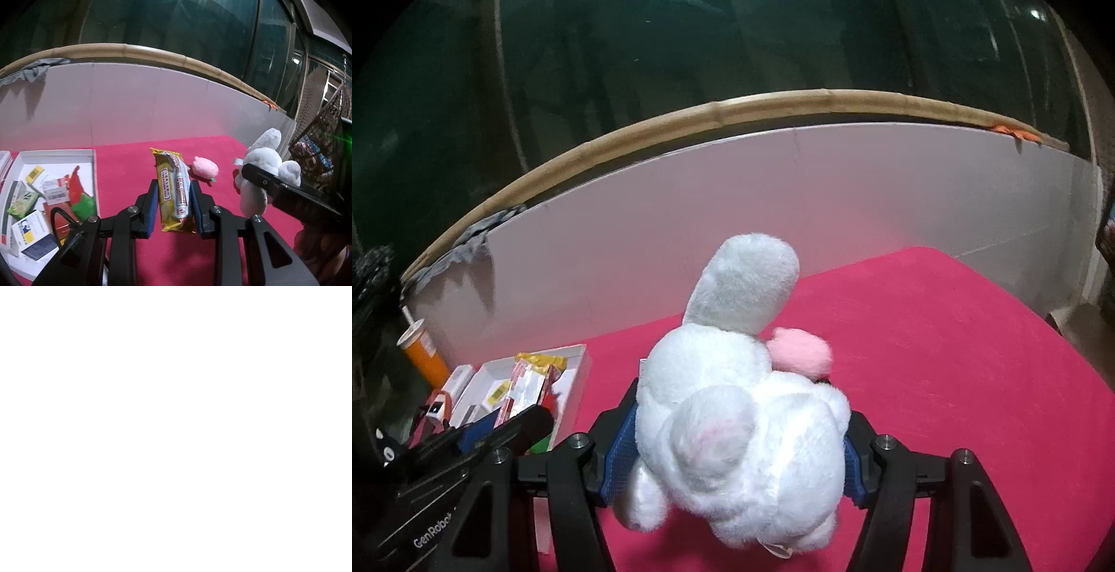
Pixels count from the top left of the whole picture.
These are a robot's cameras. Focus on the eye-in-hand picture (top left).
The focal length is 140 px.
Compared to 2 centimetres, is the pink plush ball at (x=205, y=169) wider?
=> yep
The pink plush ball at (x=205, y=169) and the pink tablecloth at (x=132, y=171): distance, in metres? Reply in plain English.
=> The actual distance between the pink plush ball at (x=205, y=169) and the pink tablecloth at (x=132, y=171) is close to 0.190 metres.
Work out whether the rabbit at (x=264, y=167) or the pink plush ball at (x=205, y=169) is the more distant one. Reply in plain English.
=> In terms of distance to the camera, between the rabbit at (x=264, y=167) and the pink plush ball at (x=205, y=169) the larger belongs to the pink plush ball.
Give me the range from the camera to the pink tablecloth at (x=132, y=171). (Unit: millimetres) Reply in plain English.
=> The pink tablecloth at (x=132, y=171) appears at a camera distance of 328 millimetres.
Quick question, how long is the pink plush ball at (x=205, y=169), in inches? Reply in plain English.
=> Measured end to end, the pink plush ball at (x=205, y=169) is approximately 3.0 inches.
